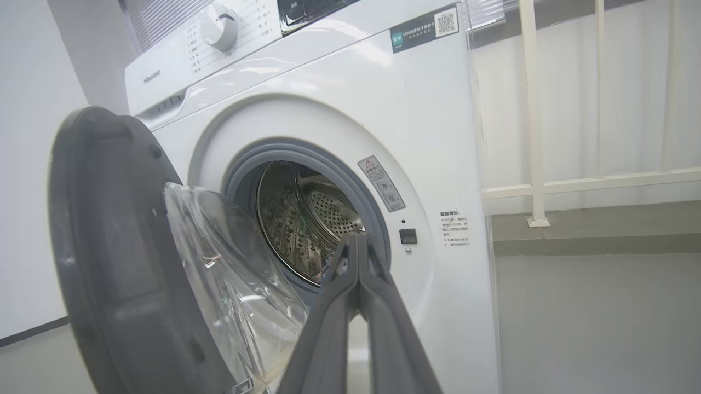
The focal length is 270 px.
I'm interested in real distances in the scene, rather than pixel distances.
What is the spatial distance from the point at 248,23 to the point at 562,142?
1024mm

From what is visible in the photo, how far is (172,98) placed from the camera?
470 millimetres

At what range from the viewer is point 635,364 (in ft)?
1.714

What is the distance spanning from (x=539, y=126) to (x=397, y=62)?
84.0 cm

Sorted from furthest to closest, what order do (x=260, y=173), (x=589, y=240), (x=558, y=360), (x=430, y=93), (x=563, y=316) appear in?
1. (x=589, y=240)
2. (x=563, y=316)
3. (x=558, y=360)
4. (x=260, y=173)
5. (x=430, y=93)

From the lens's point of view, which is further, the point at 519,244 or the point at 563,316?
the point at 519,244

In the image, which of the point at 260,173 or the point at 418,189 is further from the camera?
the point at 260,173

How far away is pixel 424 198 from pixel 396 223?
0.207ft

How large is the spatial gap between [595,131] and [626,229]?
33.9 cm

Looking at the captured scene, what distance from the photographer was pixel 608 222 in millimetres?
880

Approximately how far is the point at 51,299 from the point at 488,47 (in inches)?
85.06

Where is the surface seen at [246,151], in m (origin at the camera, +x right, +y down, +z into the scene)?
(-0.161, -0.070, 0.422)

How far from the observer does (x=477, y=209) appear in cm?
29.4

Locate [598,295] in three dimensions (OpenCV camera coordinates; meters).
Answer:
(0.724, 0.289, 0.727)

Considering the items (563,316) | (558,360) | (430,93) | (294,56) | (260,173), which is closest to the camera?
(430,93)

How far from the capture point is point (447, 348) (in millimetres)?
371

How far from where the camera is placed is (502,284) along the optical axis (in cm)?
84.9

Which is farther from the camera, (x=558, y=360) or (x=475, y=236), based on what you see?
(x=558, y=360)

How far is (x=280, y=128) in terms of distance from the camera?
380 mm

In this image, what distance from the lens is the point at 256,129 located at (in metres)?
0.396

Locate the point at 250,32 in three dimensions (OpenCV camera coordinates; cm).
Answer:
(-12.8, -21.7, 34.7)

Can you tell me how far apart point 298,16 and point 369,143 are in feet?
0.570

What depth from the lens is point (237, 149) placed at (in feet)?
1.399
